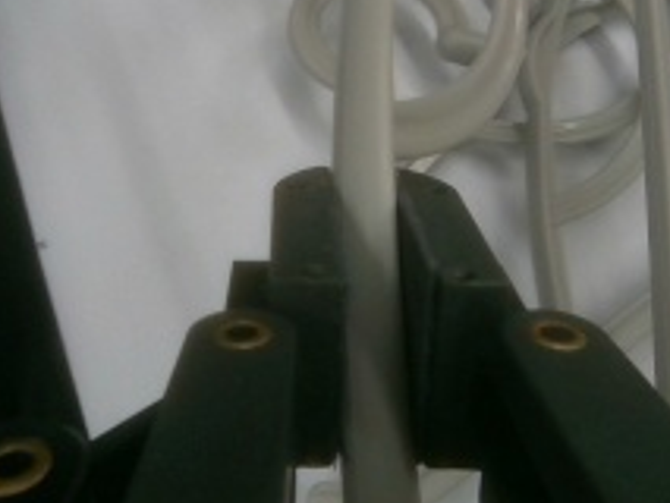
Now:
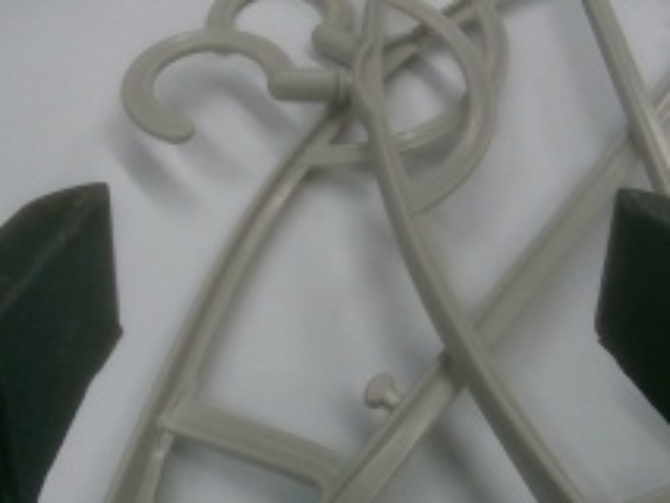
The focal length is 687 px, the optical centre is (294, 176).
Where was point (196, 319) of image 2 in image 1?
hidden
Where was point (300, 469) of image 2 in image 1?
hidden
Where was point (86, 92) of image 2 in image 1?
out of view
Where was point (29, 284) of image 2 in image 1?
on the gripper
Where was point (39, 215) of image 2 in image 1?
[249, 280]
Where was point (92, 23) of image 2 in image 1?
out of view
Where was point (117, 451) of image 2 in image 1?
hidden
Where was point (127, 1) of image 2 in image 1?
out of view
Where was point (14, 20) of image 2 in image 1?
out of view
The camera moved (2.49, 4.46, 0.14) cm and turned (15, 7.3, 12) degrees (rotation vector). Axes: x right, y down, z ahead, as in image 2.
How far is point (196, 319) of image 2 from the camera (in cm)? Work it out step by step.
Same point in image 1: hidden, so can't triangulate
Estimated depth: about 20.8 cm
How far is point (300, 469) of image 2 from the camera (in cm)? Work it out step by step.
Same point in image 1: hidden, so can't triangulate
Estimated depth: about 18.1 cm
